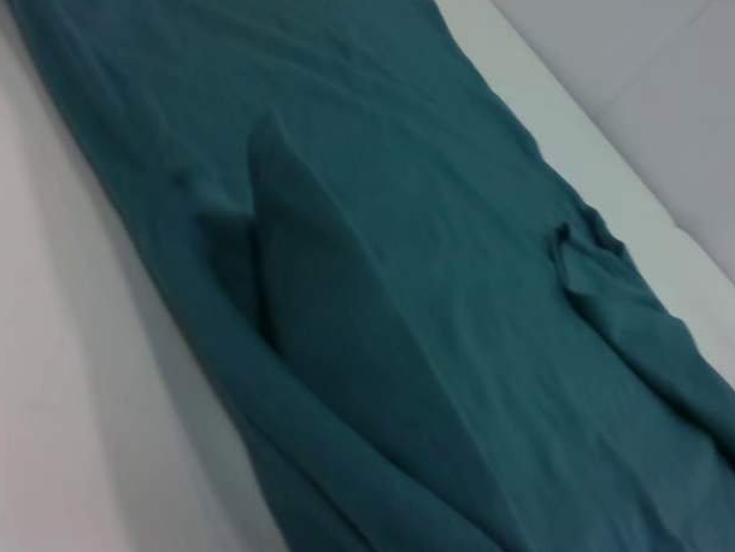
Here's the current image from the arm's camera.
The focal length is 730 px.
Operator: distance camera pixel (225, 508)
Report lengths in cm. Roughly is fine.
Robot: 23 cm
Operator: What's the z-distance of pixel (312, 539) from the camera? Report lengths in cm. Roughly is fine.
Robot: 23 cm
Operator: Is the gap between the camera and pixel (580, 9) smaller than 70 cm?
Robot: No
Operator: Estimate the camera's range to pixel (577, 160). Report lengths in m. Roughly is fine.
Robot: 0.80 m
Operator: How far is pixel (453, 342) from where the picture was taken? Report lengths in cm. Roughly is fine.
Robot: 37 cm
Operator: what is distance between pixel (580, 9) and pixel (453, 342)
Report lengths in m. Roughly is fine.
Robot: 0.84 m
